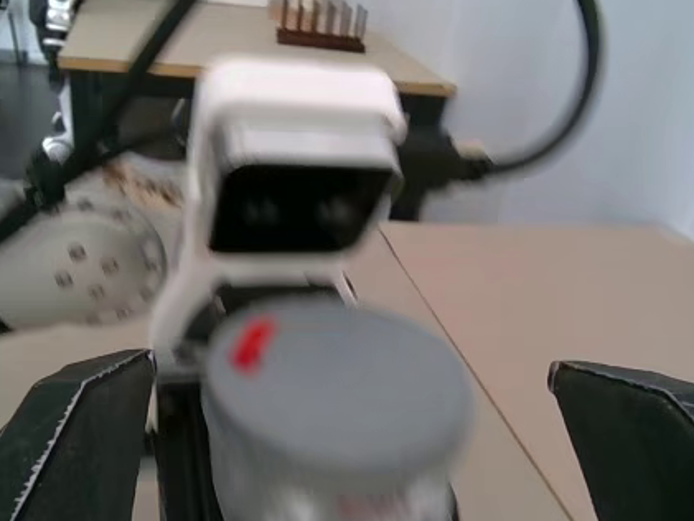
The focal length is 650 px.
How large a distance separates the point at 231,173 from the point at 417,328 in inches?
1.94

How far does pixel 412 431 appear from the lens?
0.321 ft

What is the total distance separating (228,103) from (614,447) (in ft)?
0.316

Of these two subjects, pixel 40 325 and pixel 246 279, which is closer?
pixel 246 279

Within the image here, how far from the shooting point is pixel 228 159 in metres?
0.132

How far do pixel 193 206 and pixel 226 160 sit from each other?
0.025 m

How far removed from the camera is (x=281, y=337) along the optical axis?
124 mm

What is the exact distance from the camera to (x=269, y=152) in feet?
0.437

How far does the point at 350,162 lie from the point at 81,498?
0.090 m

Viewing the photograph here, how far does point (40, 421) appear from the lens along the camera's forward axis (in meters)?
0.067

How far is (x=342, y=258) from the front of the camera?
0.571ft

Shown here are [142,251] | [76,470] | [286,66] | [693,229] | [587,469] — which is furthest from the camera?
[693,229]

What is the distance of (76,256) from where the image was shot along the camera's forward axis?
231mm

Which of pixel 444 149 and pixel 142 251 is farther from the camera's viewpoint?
pixel 142 251

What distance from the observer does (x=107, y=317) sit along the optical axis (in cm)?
25.2

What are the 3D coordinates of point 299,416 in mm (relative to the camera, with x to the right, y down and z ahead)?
(-7, 24, 98)

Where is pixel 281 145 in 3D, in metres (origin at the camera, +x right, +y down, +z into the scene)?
(-0.013, -0.023, 0.135)

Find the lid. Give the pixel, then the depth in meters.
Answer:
(338, 384), 0.105 meters
